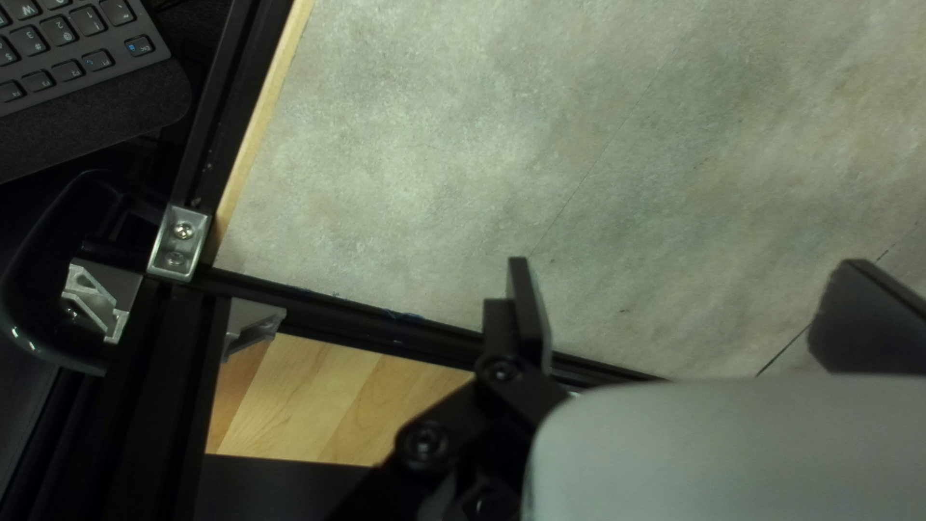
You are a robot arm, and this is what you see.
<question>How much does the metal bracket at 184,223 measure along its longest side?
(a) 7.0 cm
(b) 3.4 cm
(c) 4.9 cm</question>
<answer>b</answer>
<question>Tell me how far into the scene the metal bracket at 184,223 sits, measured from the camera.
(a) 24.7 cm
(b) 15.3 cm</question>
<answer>a</answer>
